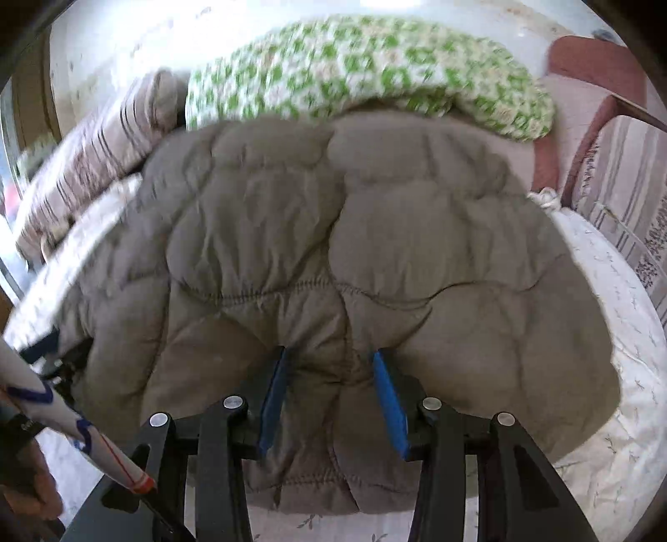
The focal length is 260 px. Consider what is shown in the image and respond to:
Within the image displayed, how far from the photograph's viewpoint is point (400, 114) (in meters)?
0.350

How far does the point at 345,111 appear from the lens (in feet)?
1.134

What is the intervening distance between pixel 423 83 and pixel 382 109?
0.357 feet

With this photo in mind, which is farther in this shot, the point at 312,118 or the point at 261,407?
the point at 312,118

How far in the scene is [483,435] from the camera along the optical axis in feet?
0.209

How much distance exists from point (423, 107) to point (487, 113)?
0.107 metres

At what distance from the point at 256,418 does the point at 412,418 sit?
0.170 feet

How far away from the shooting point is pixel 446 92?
260 millimetres

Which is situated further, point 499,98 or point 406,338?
point 499,98

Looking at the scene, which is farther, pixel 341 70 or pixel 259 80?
pixel 259 80

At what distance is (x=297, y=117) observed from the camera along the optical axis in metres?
0.331

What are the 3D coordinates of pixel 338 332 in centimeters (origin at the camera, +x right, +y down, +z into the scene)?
(0.5, 2.6, 14.2)

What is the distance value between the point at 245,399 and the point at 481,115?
0.468 metres

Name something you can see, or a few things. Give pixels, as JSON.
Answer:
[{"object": "reddish wooden chair", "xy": [584, 96]}]

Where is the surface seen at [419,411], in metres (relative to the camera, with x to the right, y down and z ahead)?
(0.031, 0.043, 0.077)

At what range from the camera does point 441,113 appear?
333 mm

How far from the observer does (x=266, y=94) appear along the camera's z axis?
1.030 ft

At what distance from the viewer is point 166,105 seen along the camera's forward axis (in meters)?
0.394
